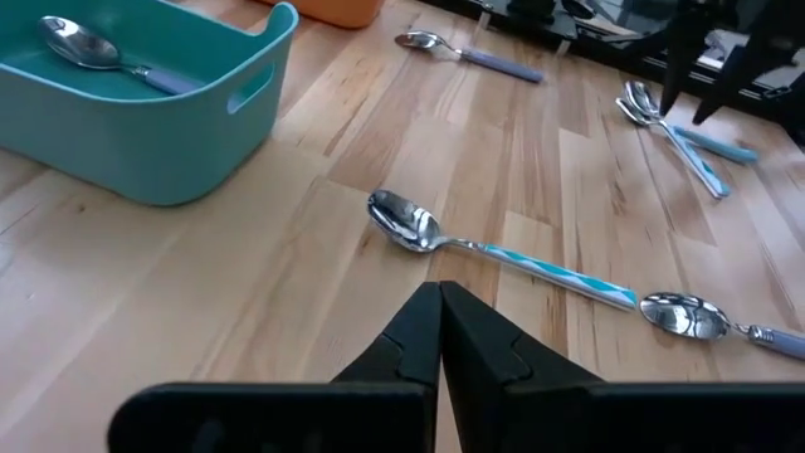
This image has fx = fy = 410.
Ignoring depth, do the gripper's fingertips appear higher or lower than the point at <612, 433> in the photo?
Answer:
Higher.
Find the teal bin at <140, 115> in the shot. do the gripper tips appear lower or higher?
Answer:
Lower.
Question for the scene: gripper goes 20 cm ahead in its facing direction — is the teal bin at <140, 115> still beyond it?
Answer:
No.
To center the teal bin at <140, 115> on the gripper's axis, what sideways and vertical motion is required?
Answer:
4.8 in left, 1.7 in up.
